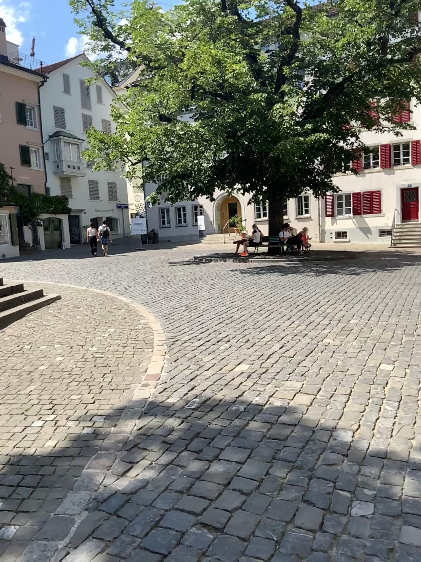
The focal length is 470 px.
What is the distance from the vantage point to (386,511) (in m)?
2.36

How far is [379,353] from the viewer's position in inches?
189

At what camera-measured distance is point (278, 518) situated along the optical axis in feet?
7.67

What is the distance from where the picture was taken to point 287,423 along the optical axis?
3412 millimetres

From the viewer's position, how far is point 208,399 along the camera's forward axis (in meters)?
3.92

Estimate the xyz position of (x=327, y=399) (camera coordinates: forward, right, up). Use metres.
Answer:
(3.82, 0.95, -0.98)

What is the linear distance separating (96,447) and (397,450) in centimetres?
198

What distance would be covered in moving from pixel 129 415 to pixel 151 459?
0.73m

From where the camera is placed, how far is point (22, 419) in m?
3.70

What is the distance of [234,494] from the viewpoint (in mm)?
2553

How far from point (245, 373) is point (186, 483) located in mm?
1875

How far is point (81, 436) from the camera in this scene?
3359 millimetres

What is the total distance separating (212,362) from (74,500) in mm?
2381

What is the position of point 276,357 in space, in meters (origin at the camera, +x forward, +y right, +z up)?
(4.87, 0.68, -0.82)

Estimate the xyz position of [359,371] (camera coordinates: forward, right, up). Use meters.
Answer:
(4.38, 1.39, -0.86)

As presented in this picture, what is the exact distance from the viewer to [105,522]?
241cm
